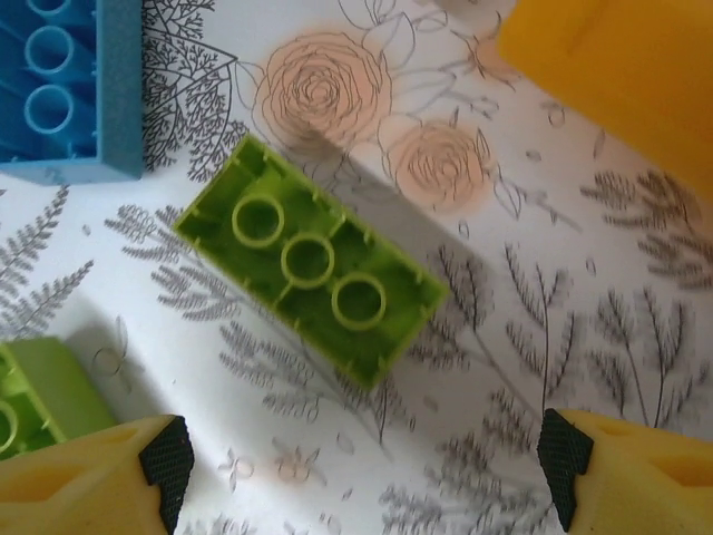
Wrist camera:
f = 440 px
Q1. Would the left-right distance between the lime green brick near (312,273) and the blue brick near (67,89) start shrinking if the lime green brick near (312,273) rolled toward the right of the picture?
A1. no

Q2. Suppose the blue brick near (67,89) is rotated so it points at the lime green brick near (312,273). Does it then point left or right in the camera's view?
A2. right

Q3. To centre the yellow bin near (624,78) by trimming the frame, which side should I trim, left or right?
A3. left

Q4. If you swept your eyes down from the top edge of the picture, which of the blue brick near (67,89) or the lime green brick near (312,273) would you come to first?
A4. the blue brick

